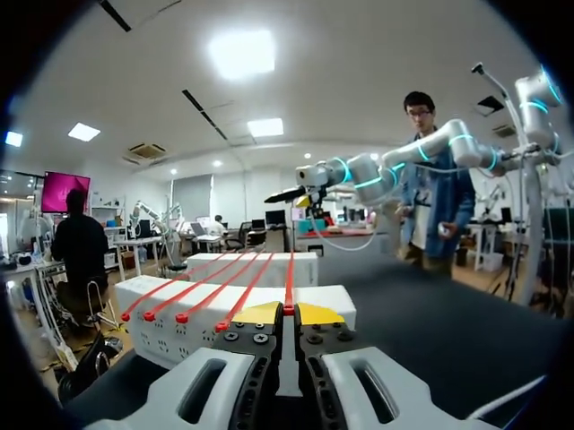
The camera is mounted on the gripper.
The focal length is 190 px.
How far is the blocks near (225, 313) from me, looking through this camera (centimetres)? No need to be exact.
About 14 centimetres
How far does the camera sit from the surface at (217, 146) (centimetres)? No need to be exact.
About 372 centimetres
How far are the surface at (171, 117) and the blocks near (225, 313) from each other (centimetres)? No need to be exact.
About 324 centimetres
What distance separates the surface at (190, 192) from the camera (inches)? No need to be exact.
About 215 inches
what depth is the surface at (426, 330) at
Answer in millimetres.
About 209 millimetres
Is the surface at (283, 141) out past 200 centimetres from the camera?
Yes
